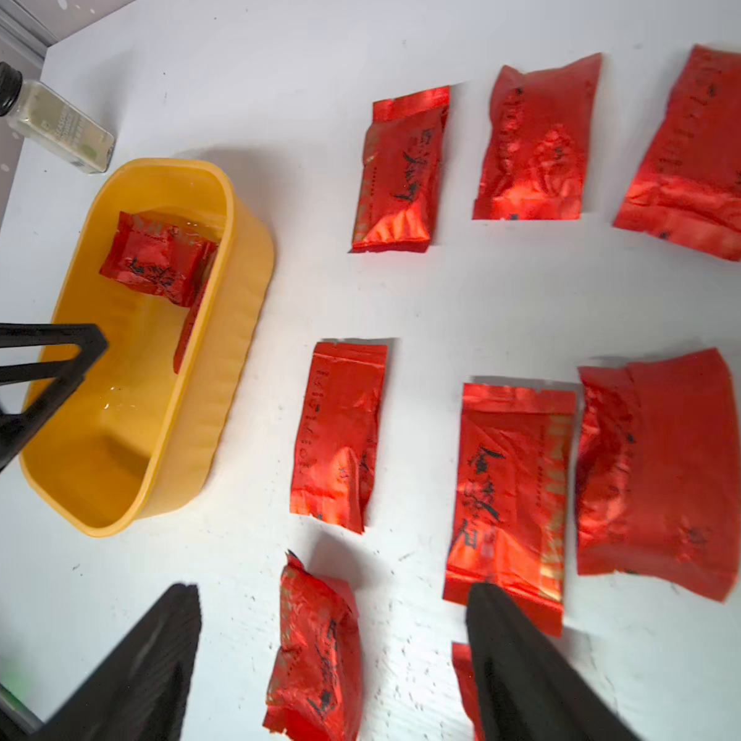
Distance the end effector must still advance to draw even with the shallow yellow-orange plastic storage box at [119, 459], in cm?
22.0

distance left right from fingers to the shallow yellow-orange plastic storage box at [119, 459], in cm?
left by 18.1

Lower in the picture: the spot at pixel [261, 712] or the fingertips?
the spot at pixel [261, 712]

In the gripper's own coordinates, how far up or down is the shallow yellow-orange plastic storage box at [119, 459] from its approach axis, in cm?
down by 13.6

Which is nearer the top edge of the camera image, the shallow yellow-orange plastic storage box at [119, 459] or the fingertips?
the shallow yellow-orange plastic storage box at [119, 459]

